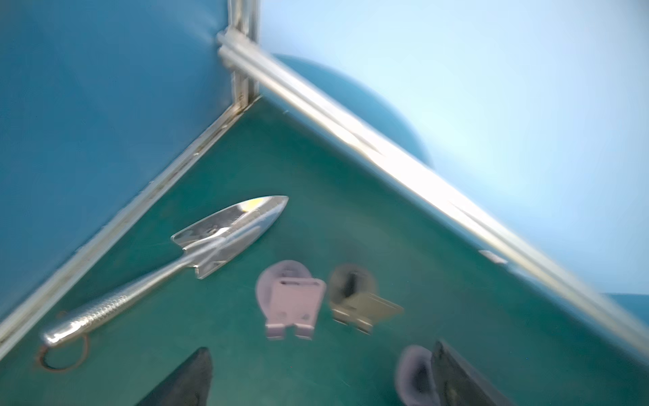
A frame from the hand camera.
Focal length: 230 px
Relative to the gripper, is the trowel near (x=210, y=246) on the left?
Answer: Yes.
How much further along its pointing direction must the tool tip go to reach the level of the trowel near (x=210, y=246) in inches?
Answer: That'd be 8.0 in.
